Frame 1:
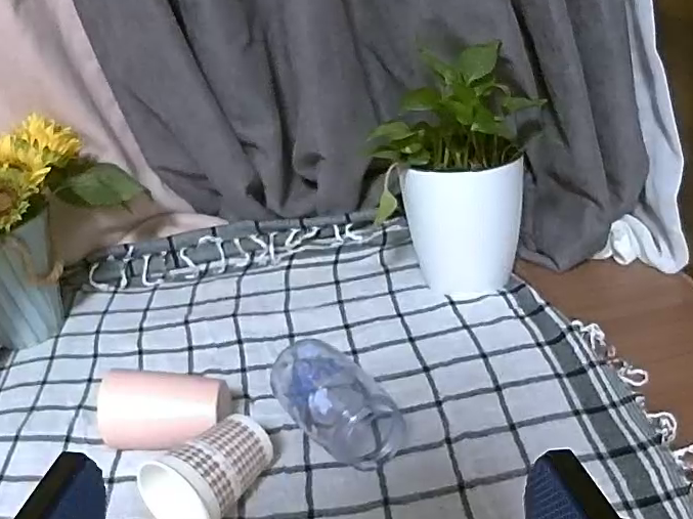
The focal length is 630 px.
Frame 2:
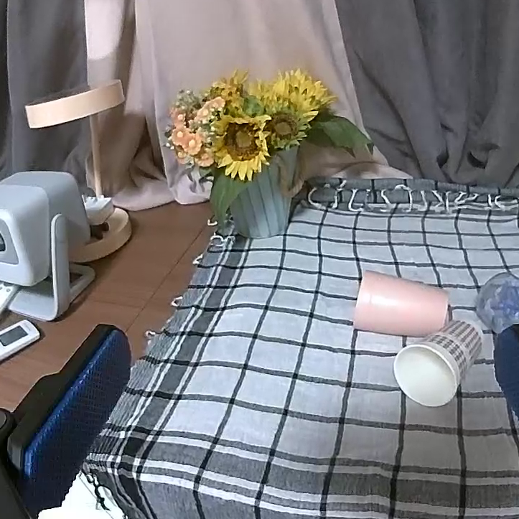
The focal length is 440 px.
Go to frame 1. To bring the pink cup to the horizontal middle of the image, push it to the right.
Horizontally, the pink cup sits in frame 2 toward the right.
